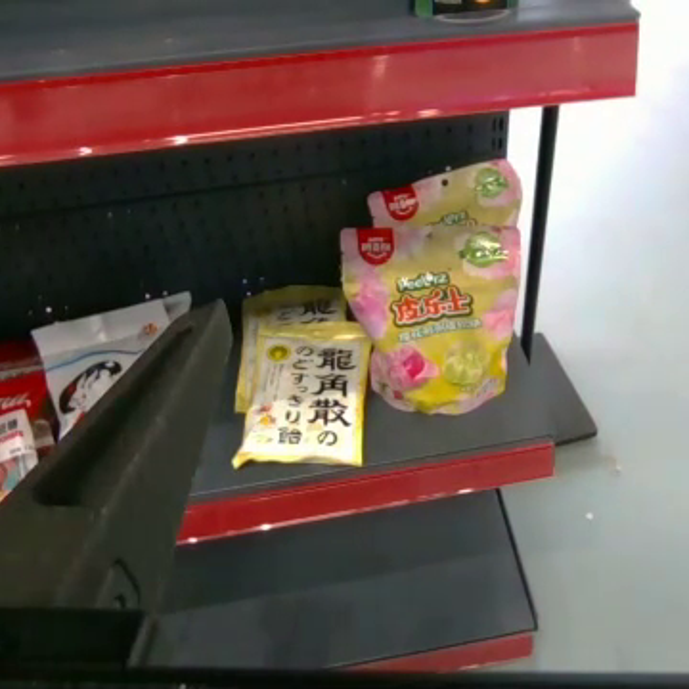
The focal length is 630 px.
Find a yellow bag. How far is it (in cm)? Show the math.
Location: (303, 427)
Edge pixels: (251, 392), (363, 401)
Size in pixels = sqrt((363 - 251)**2 + (401 - 392)**2) = 112 px
Physical size ~ 12.2 cm
Depth = focal length * physical size / size in pixels = 630 * 12.2 / 112 = 68.6 cm
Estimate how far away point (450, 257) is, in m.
0.600
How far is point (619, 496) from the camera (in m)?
1.253
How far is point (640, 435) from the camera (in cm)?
134.5
